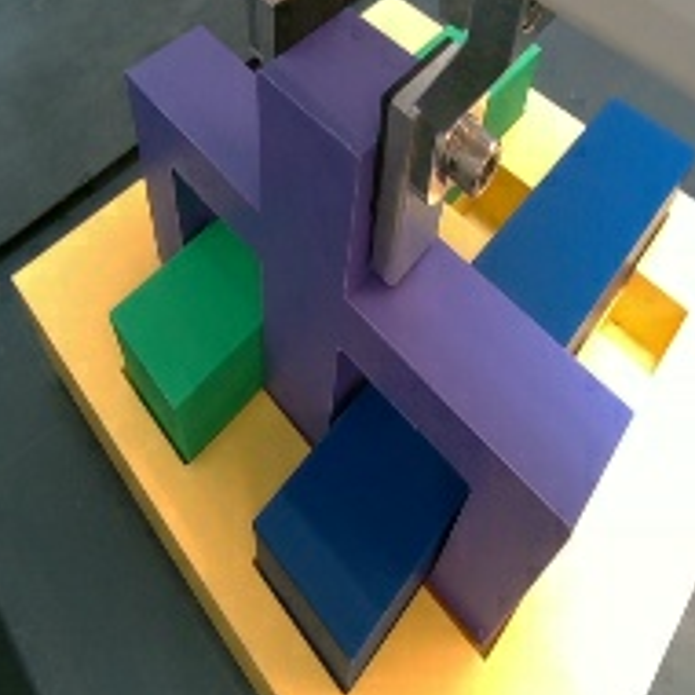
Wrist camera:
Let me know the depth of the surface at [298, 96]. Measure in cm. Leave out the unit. 12.1
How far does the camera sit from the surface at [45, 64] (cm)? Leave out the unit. 29.2
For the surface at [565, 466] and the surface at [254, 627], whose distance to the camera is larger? surface at [254, 627]
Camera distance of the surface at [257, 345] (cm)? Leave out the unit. 18.7
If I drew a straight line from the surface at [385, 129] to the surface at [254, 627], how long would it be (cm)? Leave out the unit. 11.5
